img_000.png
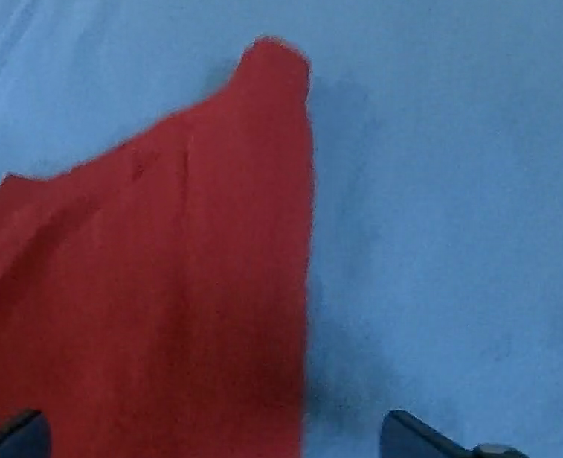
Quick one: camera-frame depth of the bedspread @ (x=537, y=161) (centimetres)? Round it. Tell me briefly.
Roughly 20 centimetres from the viewpoint.
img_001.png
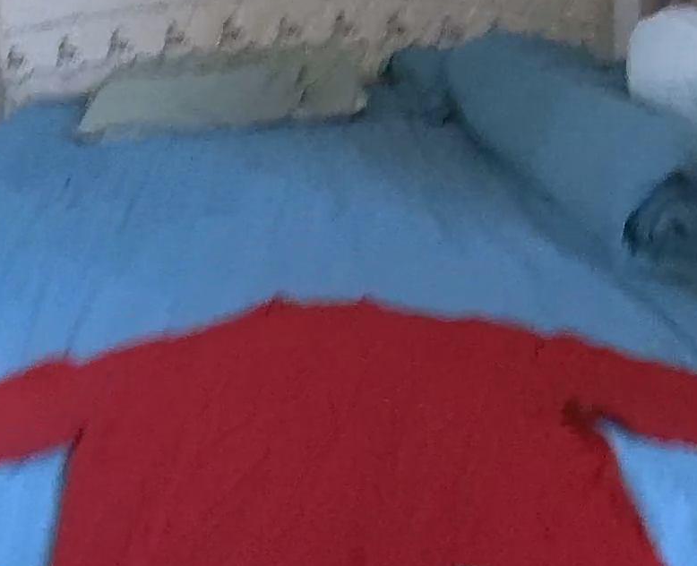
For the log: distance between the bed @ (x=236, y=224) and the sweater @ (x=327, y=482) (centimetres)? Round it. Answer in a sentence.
They're about 54 centimetres apart.
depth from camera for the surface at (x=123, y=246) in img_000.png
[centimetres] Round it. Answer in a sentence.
I'd say 24 centimetres.
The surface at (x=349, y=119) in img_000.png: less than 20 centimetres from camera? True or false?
false
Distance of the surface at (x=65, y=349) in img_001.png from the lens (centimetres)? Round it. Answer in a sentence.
It's 65 centimetres away.
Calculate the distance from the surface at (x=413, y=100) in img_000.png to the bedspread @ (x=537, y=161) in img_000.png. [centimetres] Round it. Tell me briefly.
Estimated: 6 centimetres.
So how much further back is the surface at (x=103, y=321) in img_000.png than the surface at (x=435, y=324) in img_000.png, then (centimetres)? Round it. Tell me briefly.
5 centimetres behind.
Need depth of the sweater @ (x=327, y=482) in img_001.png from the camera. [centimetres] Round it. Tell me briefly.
Roughly 50 centimetres.
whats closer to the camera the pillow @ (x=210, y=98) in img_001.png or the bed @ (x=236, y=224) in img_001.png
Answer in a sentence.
Pretty sure it's the bed.
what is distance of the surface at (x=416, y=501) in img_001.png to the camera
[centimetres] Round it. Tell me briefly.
About 48 centimetres from the camera.
